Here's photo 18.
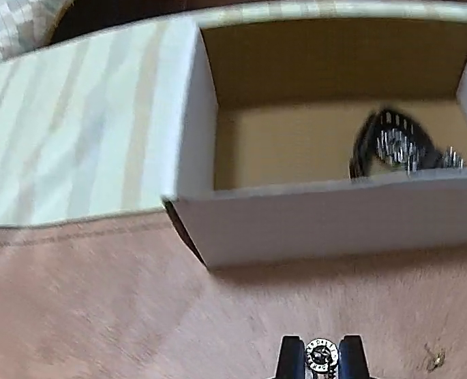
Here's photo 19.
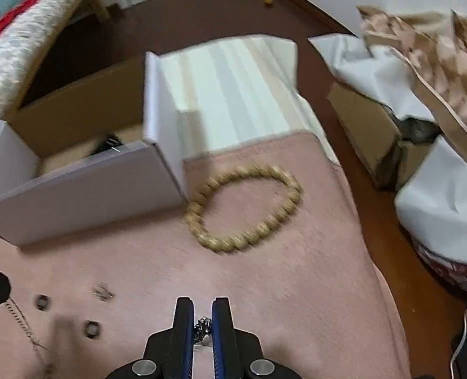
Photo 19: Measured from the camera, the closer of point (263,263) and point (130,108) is point (263,263).
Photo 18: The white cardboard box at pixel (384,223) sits 18.1 cm from the camera.
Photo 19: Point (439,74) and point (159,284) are 68.7 cm apart.
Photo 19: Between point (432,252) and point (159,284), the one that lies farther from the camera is point (432,252).
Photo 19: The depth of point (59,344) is 18.1 cm.
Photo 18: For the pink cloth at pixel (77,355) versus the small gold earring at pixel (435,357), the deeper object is the pink cloth.
